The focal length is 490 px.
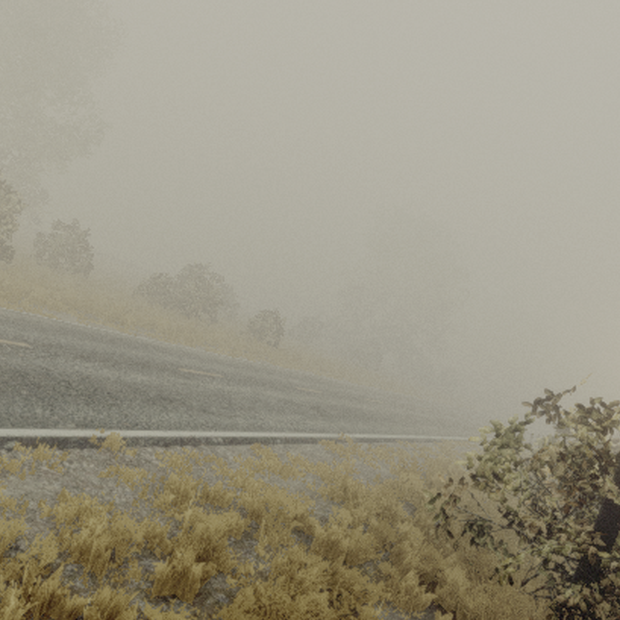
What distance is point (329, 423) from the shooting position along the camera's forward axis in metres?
14.5

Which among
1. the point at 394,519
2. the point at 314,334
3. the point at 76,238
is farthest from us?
the point at 314,334

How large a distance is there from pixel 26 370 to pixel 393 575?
21.9ft

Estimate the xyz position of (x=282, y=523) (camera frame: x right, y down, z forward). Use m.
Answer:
(-0.39, 3.08, 7.17)

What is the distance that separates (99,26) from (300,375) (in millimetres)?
31828

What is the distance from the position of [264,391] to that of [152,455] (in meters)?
7.32

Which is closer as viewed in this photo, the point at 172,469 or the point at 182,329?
the point at 172,469

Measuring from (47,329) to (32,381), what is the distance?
4273 millimetres

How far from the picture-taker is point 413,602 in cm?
645

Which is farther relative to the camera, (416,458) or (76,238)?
(76,238)

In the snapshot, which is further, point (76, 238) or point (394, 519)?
point (76, 238)

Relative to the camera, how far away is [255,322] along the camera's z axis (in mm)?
30368

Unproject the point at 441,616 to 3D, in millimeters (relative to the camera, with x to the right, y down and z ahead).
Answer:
(1808, 4175, 6832)

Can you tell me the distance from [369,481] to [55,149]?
30406mm

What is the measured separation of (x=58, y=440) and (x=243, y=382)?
8.39 m

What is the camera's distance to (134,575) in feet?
15.6

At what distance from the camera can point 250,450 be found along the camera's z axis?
9713 millimetres

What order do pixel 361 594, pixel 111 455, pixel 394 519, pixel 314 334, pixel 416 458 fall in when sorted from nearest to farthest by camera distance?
1. pixel 361 594
2. pixel 111 455
3. pixel 394 519
4. pixel 416 458
5. pixel 314 334

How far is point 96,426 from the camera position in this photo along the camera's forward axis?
24.5 feet

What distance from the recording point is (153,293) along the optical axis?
2908 centimetres

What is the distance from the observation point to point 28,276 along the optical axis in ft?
62.9

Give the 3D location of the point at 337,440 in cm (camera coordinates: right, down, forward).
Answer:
(74, 349, 1324)
